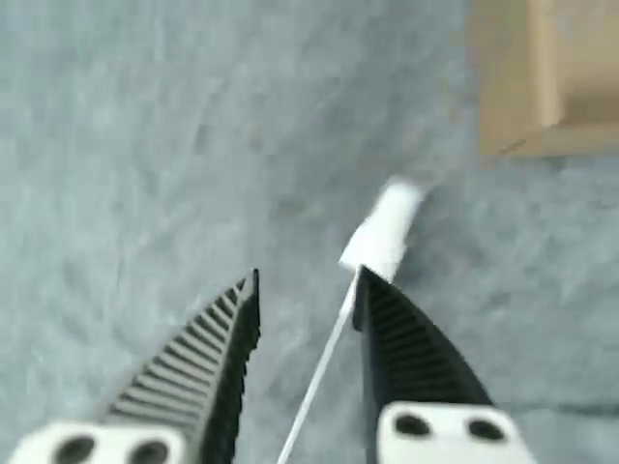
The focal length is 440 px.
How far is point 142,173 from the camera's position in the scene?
8.45 inches

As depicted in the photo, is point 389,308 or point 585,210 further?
point 585,210

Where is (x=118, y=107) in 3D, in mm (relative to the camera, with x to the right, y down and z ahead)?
(-96, -65, 221)

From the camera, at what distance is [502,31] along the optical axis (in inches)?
6.98

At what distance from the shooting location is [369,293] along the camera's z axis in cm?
12.0

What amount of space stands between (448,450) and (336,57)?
0.630 feet

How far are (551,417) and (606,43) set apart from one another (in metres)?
0.17

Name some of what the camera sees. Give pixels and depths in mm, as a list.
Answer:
- tube (314, 388): 198 mm

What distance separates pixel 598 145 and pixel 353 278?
119mm

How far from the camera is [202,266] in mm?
206

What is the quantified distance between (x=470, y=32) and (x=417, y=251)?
10.7 cm

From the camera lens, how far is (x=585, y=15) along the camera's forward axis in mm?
207

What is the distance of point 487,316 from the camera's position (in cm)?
19.4

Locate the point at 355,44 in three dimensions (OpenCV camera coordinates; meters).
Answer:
(0.024, -0.095, 0.217)

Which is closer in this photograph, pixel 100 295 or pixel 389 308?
pixel 389 308

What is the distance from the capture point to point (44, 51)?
8.98 inches

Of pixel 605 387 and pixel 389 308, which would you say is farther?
pixel 605 387

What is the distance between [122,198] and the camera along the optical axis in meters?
0.21
